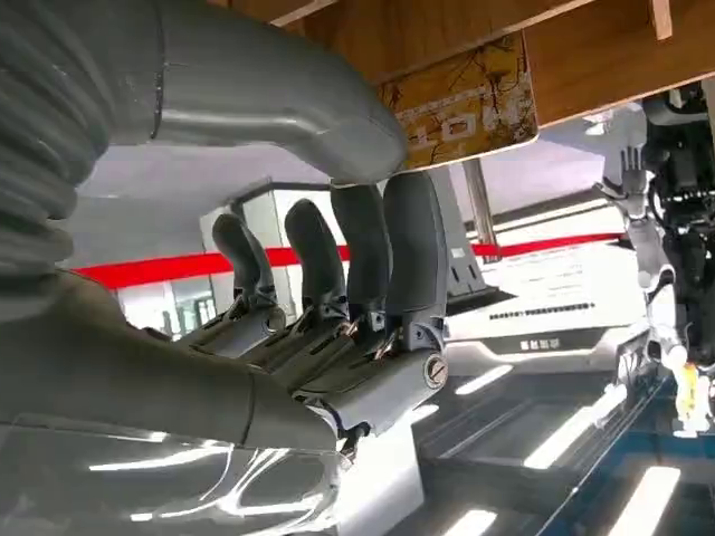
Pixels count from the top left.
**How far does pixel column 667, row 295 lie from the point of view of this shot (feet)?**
Depth: 5.5 ft.

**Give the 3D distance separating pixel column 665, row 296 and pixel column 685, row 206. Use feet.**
Looks like 1.2 ft.

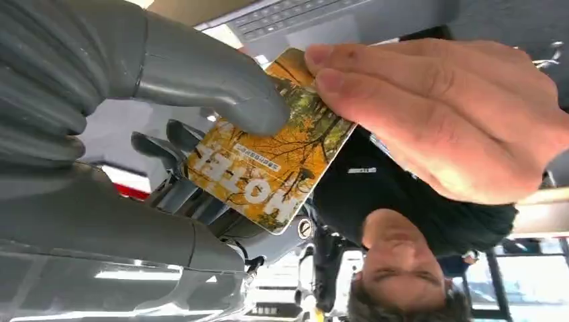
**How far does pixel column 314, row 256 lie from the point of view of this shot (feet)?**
Depth: 6.1 ft.

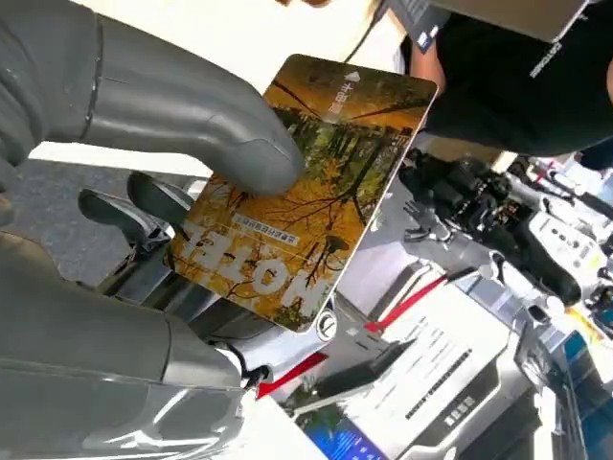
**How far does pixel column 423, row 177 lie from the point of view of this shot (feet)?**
Depth: 7.4 ft.

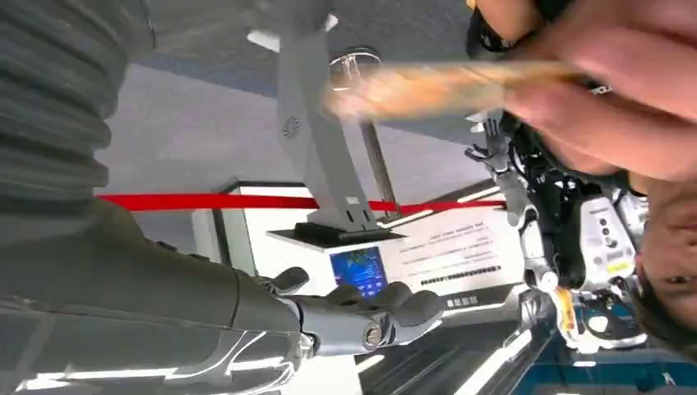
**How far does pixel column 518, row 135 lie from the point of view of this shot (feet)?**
Depth: 5.9 ft.

